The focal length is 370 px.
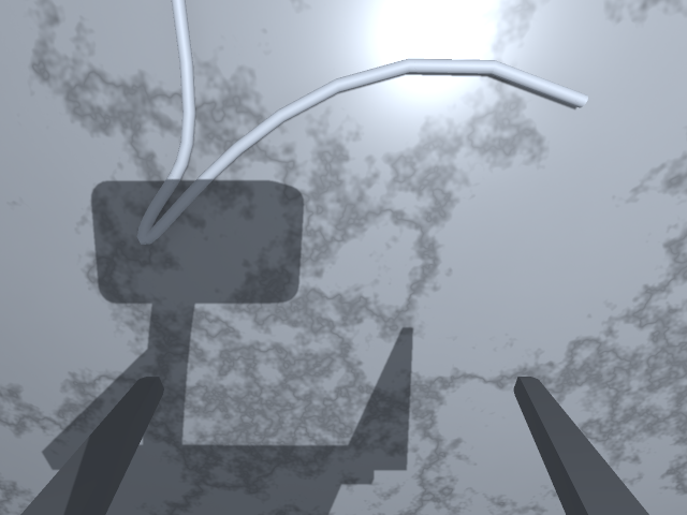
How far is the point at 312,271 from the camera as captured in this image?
198mm

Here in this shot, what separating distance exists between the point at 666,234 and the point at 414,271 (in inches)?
5.08

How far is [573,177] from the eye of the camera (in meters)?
0.179

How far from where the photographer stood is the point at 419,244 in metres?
0.192

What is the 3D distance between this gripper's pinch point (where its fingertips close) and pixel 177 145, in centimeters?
13.5

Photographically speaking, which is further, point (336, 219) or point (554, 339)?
point (554, 339)

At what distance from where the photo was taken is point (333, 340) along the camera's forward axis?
21.4 cm

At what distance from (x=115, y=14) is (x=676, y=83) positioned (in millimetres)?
247

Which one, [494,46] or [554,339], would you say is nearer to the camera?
[494,46]

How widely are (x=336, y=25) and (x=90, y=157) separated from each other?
13.1 cm

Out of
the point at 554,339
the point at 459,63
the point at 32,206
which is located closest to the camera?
the point at 459,63

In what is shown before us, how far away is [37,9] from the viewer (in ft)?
0.513

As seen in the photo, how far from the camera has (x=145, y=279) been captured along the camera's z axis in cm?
20.1

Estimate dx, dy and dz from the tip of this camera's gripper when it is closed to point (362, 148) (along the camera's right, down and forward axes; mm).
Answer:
(11, -90, 63)

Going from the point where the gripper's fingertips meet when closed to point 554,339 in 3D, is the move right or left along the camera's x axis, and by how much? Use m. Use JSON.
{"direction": "right", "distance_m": 0.123}

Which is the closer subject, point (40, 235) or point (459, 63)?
point (459, 63)

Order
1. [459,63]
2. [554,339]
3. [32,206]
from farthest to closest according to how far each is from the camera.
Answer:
[554,339], [32,206], [459,63]

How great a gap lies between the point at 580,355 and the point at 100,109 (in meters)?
0.284

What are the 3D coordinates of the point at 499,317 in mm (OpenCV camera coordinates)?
(88, 33, 207)

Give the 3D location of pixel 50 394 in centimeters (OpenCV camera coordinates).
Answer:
(-18.2, 8.5, 22.9)

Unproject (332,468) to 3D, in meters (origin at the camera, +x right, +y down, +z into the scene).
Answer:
(-0.008, 0.143, 0.250)

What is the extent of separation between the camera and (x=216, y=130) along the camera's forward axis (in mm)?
173

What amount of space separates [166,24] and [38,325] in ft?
0.589

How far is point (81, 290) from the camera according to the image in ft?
0.667

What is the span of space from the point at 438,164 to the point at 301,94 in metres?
0.072

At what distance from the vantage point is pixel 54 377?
224 mm
